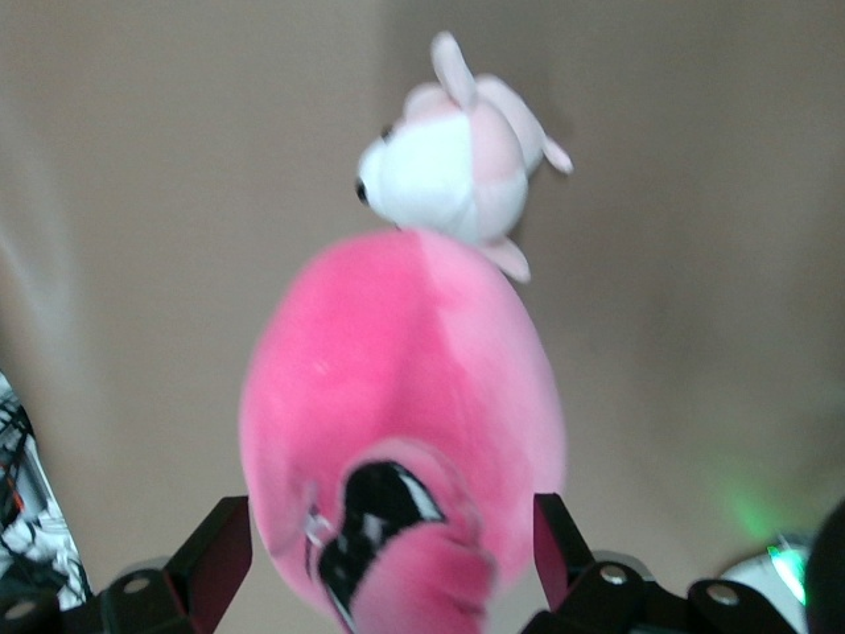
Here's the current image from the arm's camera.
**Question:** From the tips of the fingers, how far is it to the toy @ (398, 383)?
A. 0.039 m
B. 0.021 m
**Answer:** A.

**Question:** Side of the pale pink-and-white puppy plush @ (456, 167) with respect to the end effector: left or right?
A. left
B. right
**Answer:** B.

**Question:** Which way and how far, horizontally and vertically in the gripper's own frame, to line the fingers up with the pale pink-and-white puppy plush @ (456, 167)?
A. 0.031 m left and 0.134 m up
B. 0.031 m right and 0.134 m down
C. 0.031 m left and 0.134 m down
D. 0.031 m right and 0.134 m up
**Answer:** D.

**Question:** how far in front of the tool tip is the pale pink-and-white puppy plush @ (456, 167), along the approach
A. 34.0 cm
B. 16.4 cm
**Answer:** B.

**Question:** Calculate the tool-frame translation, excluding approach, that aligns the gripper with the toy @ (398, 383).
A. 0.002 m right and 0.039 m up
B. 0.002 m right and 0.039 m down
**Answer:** A.

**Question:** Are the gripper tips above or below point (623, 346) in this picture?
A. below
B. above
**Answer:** A.

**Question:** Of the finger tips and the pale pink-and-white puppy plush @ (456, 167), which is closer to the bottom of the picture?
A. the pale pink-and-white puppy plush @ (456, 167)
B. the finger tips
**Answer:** B.

